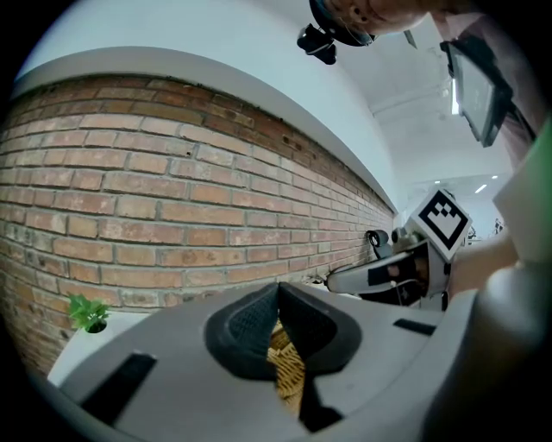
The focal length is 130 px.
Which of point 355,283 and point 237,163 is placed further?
point 237,163

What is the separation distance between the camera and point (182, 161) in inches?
11.26

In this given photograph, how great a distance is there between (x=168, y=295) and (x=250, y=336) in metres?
0.345

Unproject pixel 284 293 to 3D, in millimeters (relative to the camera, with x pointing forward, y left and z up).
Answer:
(97, -6, -59)

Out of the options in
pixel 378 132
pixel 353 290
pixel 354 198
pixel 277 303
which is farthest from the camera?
pixel 378 132

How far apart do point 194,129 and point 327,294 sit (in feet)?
1.554

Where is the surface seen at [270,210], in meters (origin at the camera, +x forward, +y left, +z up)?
(0.447, 0.022, 0.036)

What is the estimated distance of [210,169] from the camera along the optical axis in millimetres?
331

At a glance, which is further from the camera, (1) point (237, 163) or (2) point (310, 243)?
(2) point (310, 243)

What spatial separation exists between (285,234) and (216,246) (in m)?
0.244

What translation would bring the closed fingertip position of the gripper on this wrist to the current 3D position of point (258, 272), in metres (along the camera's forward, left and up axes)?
(0.301, 0.068, -0.118)

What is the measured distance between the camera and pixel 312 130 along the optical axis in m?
0.488

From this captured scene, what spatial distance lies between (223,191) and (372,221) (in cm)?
139.7

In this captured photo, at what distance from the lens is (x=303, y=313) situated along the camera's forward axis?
7.3cm

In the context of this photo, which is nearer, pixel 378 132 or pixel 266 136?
pixel 266 136

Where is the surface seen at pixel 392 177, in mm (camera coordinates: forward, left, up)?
(1589, -1800, 674)

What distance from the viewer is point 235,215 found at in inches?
14.73

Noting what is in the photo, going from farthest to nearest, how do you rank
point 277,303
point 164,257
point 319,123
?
1. point 319,123
2. point 164,257
3. point 277,303

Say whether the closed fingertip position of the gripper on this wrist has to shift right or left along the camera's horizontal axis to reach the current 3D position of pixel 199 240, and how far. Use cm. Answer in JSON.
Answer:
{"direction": "left", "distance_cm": 21.1}

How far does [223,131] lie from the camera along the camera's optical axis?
1.147 feet

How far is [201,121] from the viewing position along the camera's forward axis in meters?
0.306

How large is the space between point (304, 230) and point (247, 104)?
55.2cm

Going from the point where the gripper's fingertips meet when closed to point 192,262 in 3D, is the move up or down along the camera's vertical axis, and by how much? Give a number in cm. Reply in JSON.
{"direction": "down", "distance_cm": 5.6}

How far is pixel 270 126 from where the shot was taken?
45.4 cm

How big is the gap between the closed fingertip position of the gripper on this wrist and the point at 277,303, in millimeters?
21

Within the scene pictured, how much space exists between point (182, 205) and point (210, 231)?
101mm

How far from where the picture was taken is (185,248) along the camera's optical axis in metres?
0.290
